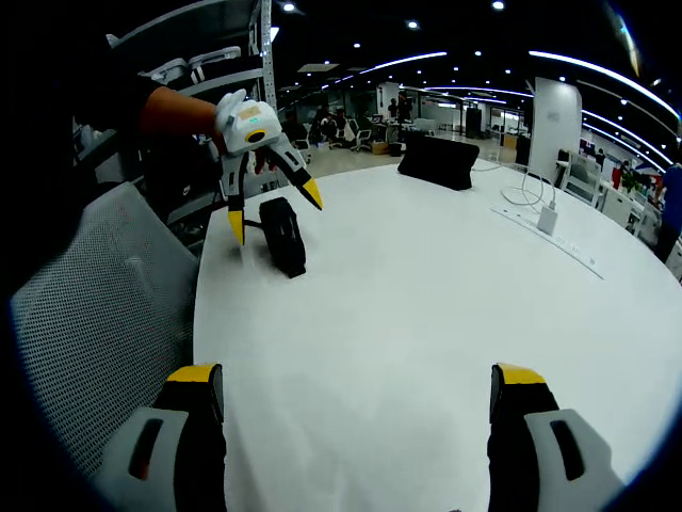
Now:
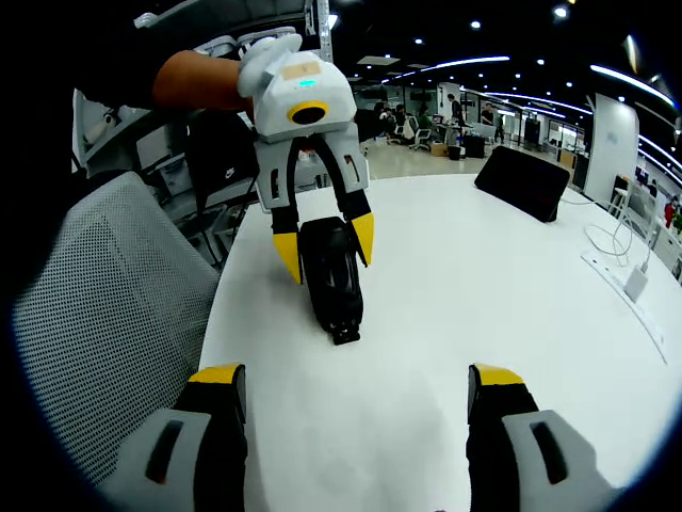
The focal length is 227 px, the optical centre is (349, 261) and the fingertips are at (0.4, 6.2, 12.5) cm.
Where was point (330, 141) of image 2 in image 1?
[273, 147]
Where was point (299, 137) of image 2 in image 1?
[252, 149]
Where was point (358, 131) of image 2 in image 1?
[289, 138]
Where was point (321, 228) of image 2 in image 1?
[273, 206]
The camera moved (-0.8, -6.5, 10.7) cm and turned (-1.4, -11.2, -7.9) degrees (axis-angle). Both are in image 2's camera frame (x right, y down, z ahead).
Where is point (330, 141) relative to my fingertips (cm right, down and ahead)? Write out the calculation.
Match in image 1: (273, 147)
Lens distortion: too large to triangulate
Depth ≈ 16.7 cm
Right of the camera ≈ -1.5 cm
Down from the camera ≈ -9.9 cm
From the fingertips = (right, down, depth) - fingertips = (-1.5, -9.9, 16.7) - (0.4, 6.2, 12.5) = (-1.9, -16.1, 4.2) cm
Between the fingers? no
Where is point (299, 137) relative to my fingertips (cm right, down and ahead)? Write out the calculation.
Match in image 1: (252, 149)
Lens distortion: too large to triangulate
Depth ≈ 16.7 cm
Right of the camera ≈ -4.2 cm
Down from the camera ≈ -10.5 cm
From the fingertips = (right, down, depth) - fingertips = (-4.2, -10.5, 16.7) - (0.4, 6.2, 12.5) = (-4.6, -16.7, 4.2) cm
Between the fingers? no
